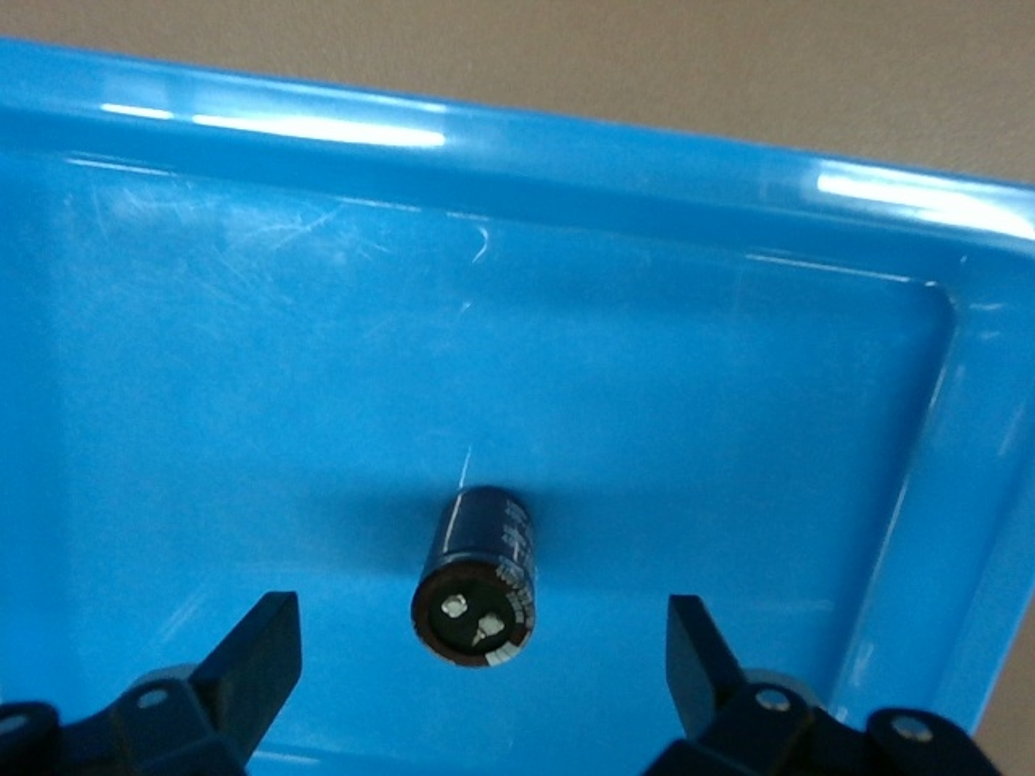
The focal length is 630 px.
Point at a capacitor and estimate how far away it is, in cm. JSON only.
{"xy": [473, 573], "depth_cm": 14.7}
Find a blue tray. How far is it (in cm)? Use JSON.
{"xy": [245, 324], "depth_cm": 17.8}
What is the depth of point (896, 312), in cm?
17.5
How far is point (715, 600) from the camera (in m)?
0.20
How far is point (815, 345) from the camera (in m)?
0.18
